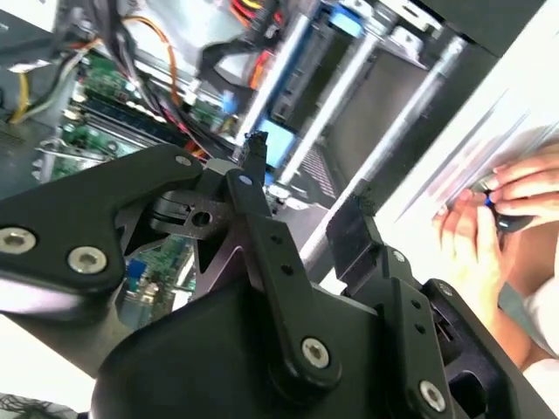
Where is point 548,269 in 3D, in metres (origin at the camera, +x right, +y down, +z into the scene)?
(0.445, 0.101, 0.564)

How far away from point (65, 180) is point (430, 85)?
0.194 meters

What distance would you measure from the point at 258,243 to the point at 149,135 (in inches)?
11.36

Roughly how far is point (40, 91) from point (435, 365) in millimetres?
392

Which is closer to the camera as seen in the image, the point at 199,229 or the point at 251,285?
the point at 251,285

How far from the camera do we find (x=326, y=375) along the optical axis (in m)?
0.060

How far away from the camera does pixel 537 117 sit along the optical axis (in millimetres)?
392

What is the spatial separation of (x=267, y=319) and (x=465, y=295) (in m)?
0.484

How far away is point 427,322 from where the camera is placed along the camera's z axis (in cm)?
8.6

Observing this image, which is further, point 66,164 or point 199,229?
point 66,164

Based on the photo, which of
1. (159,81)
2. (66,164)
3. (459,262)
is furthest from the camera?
(459,262)

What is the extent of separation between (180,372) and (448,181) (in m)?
0.443

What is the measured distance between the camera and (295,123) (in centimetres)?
22.1

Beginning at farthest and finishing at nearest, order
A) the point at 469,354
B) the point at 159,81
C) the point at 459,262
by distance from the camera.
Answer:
the point at 459,262
the point at 159,81
the point at 469,354

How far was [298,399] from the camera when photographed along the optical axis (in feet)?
0.197

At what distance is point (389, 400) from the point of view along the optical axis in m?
0.068

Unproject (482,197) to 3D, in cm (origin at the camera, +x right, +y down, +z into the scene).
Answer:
(24.5, -1.2, 41.3)

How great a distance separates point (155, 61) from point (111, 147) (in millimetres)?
102

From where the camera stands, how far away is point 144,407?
0.165 feet

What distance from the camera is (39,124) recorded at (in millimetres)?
351

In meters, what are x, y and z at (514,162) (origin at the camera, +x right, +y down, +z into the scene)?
(0.277, -0.053, 0.401)

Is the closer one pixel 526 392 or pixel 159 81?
pixel 526 392

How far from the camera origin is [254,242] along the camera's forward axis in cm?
8.3
